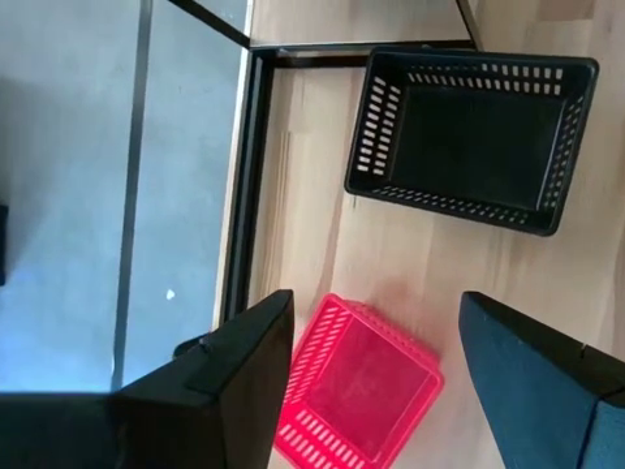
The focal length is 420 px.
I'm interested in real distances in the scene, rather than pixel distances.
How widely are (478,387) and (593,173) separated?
0.27 meters

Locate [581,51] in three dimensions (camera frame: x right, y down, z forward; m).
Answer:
(0.195, -0.133, 0.289)

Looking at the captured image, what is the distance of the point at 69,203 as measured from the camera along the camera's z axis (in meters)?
2.15

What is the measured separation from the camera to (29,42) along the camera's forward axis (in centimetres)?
226.6

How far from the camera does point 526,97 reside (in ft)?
1.00

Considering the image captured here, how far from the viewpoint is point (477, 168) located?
1.071 ft

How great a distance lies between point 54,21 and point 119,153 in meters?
0.81

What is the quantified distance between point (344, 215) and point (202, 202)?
4.548ft

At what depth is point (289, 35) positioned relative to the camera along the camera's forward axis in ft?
1.19

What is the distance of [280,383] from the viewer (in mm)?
92

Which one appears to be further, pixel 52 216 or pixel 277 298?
pixel 52 216

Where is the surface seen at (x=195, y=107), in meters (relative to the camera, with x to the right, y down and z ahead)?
(-0.454, -0.498, 1.699)

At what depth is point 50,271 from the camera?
2.27 m

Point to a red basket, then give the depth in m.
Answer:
(357, 399), 0.396 m

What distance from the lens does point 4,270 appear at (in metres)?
2.44

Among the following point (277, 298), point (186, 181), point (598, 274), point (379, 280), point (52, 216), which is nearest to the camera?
point (277, 298)

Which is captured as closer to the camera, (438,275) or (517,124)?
(517,124)

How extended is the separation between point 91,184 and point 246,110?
189.5 centimetres
